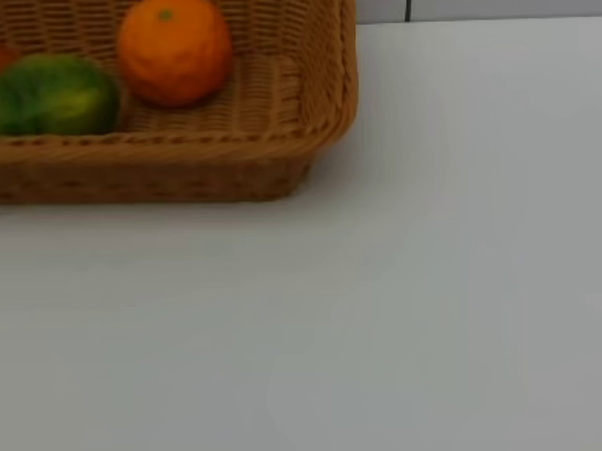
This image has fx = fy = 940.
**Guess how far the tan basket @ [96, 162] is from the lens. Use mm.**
493 millimeters

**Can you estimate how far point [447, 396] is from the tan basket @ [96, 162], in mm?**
216 millimeters

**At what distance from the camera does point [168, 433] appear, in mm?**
441 millimeters

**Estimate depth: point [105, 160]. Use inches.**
19.4 inches

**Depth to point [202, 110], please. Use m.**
0.603 meters

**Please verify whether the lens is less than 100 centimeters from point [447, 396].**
yes

